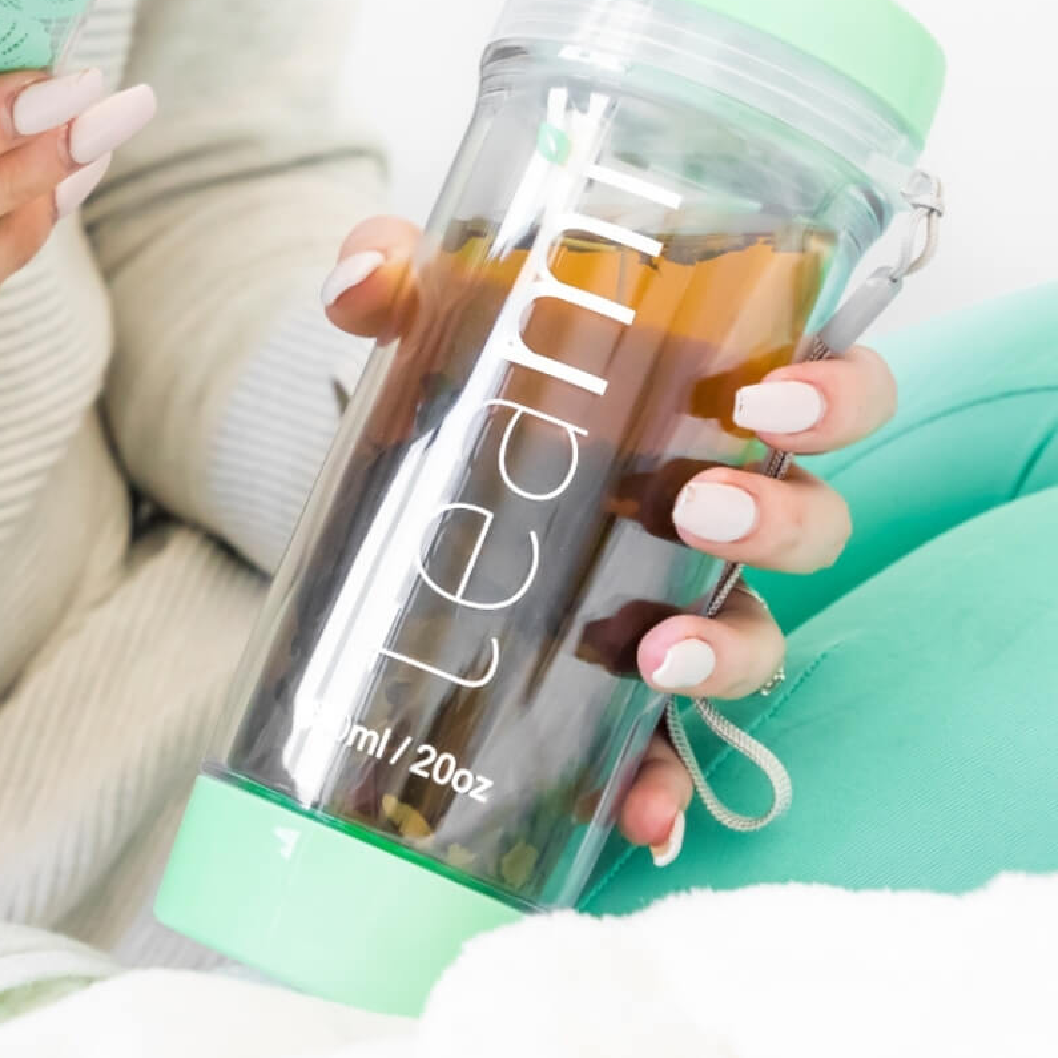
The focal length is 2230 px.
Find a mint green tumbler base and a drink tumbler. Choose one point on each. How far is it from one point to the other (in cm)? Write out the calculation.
Mint green tumbler base: pixel (316, 901), depth: about 42.3 cm
Drink tumbler: pixel (548, 439), depth: about 42.1 cm
Gap across the image: about 9.8 cm
Depth gap = 42.3 - 42.1 = 0.2 cm
Distance = sqrt(gap across the image^2 + depth gap^2) = sqrt(9.8^2 + 0.2^2) = 9.8 cm
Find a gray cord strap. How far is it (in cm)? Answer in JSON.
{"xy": [777, 467], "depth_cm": 46.2}
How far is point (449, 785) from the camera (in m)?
0.42
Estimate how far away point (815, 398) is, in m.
0.43
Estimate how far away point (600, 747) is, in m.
0.45
